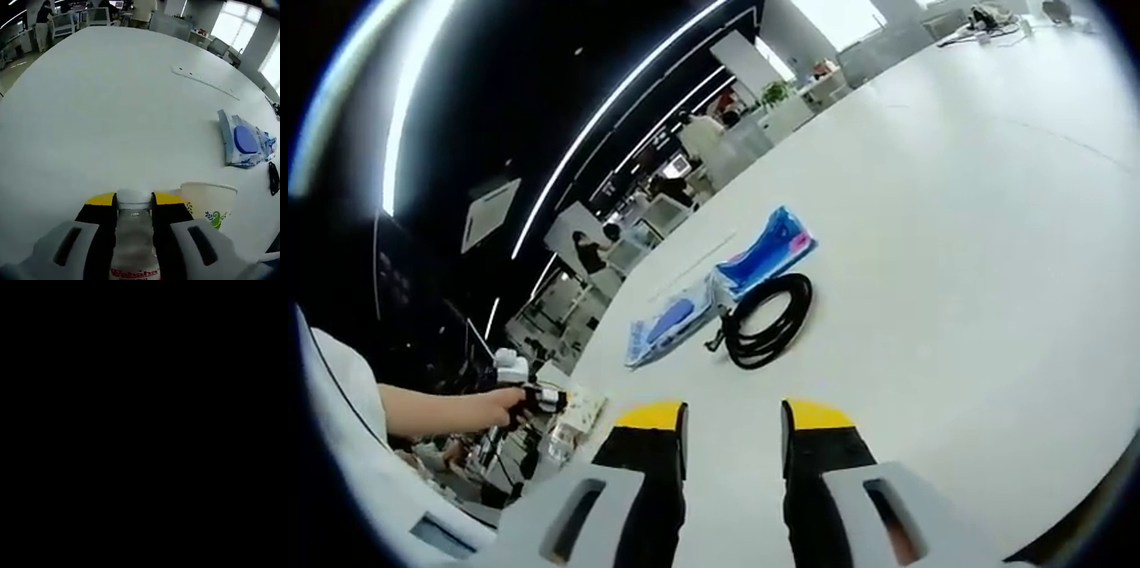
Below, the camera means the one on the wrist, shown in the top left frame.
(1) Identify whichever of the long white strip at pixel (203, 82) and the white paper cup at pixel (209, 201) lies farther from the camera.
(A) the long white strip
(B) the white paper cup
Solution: (A) the long white strip
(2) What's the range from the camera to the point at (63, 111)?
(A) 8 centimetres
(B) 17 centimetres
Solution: (B) 17 centimetres
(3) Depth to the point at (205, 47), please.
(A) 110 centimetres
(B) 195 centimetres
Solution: (B) 195 centimetres
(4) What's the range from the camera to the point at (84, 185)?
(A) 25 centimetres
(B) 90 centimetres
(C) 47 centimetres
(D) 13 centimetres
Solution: (D) 13 centimetres
